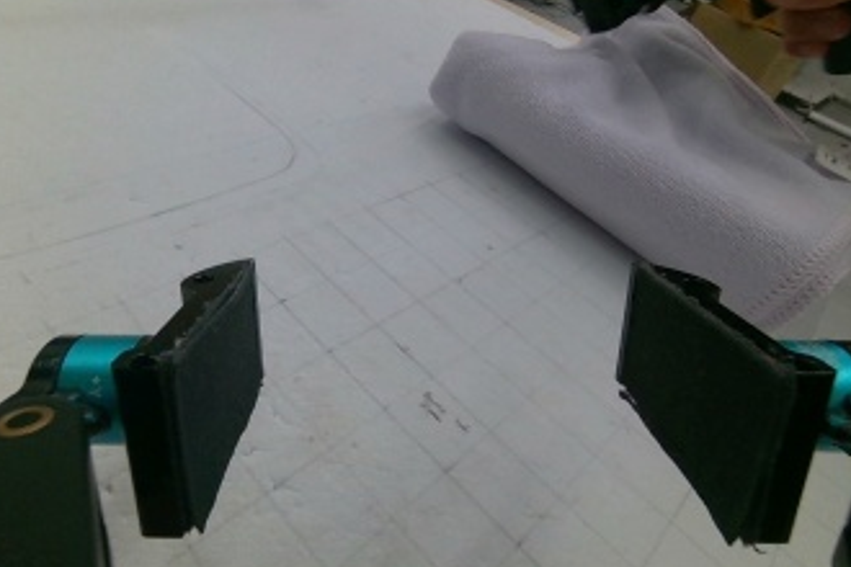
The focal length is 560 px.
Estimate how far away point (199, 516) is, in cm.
7.2
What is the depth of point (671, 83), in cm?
24.8
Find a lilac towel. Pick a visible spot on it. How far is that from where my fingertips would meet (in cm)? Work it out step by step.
Where the fingertips would meet: pixel (435, 307), depth ~ 11.4 cm
Lilac towel: pixel (625, 114), depth ~ 23.9 cm
Forward = object depth - fingertip depth = 23.9 - 11.4 = 12.5 cm
Right of the fingertips ~ 9.2 cm
Down from the fingertips ~ -7.4 cm
Total distance = sqrt(forward**2 + right**2 + down**2) = sqrt(12.5**2 + 9.2**2 + (-7.4)**2) = 17.2 cm
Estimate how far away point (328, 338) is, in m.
0.17
